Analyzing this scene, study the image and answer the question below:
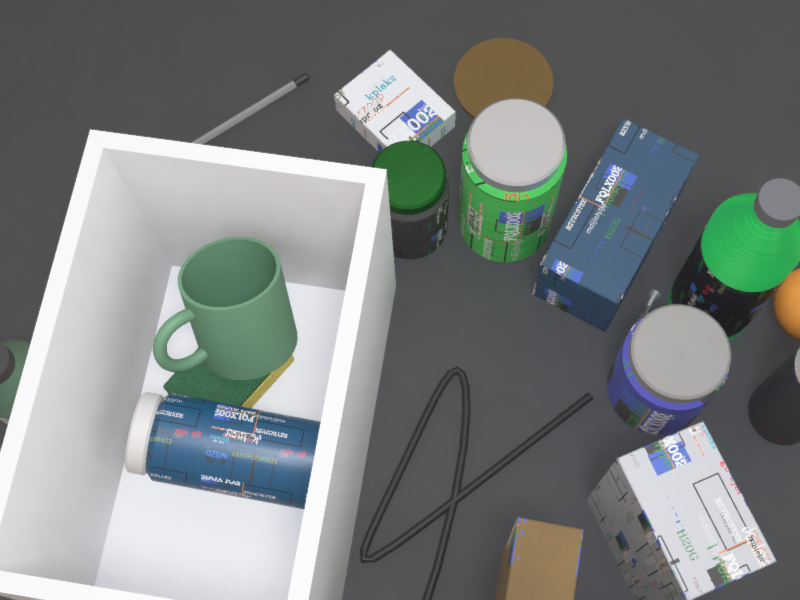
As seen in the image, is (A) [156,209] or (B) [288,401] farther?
(B) [288,401]

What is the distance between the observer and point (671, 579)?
0.739m

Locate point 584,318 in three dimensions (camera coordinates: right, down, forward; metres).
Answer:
(0.150, 0.015, 0.941)

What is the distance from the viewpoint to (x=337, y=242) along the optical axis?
2.821 ft

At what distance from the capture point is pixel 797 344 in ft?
3.076

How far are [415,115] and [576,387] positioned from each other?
0.874 ft

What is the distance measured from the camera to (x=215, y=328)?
83.1cm

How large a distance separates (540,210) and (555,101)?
0.179 m

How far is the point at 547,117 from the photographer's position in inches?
33.22

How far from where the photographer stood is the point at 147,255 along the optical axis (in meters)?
0.898

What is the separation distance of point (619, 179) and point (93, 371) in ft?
1.397

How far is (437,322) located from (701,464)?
27.5 cm

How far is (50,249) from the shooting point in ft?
3.222

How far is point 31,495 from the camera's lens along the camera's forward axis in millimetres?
728

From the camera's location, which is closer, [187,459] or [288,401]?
[187,459]

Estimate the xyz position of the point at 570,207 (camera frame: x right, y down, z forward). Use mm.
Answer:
(145, -78, 983)
